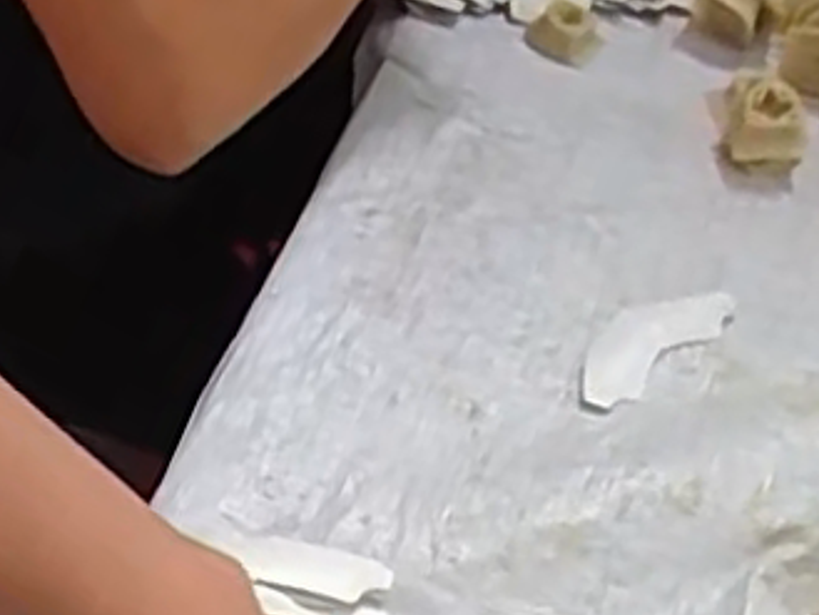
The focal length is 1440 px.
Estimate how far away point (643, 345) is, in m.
0.748
